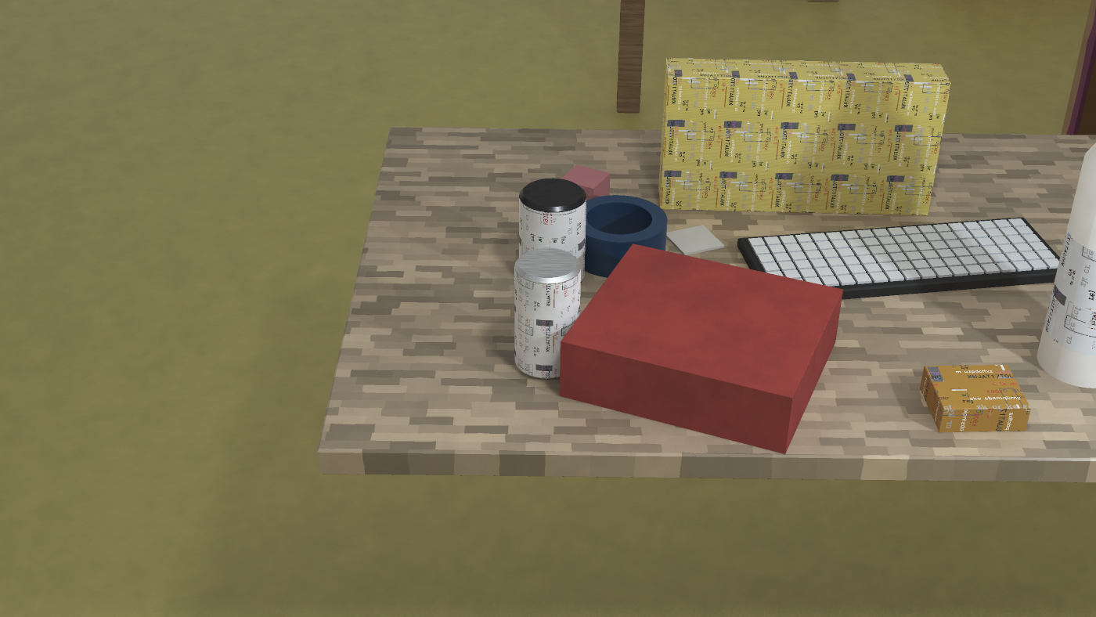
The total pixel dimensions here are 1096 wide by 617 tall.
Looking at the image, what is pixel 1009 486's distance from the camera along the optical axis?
2374mm

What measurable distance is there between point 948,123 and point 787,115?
201.4 centimetres

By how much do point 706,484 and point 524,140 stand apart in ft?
2.463

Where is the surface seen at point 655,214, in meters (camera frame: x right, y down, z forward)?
(0.125, -0.108, 1.649)

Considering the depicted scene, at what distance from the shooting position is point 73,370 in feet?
8.615

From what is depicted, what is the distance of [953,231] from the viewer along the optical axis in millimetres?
1690

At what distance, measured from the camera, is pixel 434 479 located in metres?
2.375

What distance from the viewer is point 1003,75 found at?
380.5cm

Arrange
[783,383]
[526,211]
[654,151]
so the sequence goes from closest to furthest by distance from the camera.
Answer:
1. [783,383]
2. [526,211]
3. [654,151]

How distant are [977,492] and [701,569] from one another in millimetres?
511

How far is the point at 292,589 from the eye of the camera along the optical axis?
215.5 centimetres

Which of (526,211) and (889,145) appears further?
(889,145)

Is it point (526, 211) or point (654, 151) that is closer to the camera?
point (526, 211)

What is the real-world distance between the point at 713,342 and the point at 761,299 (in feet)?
0.320

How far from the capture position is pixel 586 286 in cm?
160.6

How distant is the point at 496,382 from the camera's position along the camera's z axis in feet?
4.756

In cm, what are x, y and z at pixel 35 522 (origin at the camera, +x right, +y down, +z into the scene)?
(-81.9, 34.2, 227.5)
